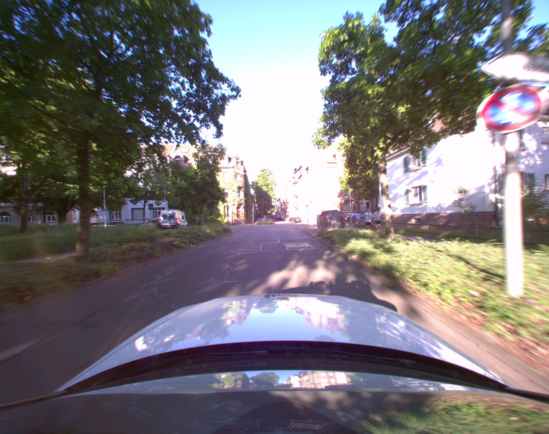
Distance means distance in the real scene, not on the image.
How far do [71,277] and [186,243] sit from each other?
6091mm

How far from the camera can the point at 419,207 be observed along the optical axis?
16683 mm

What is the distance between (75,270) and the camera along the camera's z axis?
499 centimetres

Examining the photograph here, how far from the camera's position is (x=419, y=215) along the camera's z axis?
16651 millimetres

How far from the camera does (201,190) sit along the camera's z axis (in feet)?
58.2

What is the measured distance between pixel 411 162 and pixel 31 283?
71.1 feet

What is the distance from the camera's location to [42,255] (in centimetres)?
854

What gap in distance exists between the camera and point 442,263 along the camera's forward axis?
3.74 m

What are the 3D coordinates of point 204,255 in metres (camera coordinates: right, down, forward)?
(-3.09, 1.65, 8.58)

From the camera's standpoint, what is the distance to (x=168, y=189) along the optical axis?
29508mm

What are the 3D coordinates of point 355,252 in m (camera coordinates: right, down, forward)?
(2.70, 1.25, 7.17)

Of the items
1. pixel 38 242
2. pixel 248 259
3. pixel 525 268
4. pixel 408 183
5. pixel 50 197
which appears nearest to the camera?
pixel 525 268

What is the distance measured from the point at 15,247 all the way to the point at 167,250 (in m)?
5.44

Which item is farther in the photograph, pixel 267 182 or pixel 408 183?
pixel 267 182

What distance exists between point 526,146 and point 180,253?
2030cm

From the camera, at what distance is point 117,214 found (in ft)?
139

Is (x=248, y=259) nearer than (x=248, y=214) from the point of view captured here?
Yes

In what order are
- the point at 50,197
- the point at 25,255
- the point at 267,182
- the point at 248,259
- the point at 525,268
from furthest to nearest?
the point at 267,182 > the point at 50,197 > the point at 25,255 > the point at 248,259 > the point at 525,268

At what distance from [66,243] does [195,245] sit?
226 inches

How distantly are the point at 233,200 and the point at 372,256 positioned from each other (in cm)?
3690

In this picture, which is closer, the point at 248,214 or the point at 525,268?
the point at 525,268

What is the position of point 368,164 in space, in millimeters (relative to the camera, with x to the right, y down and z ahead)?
(4377, -2440, 9987)

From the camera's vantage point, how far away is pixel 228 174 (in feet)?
134
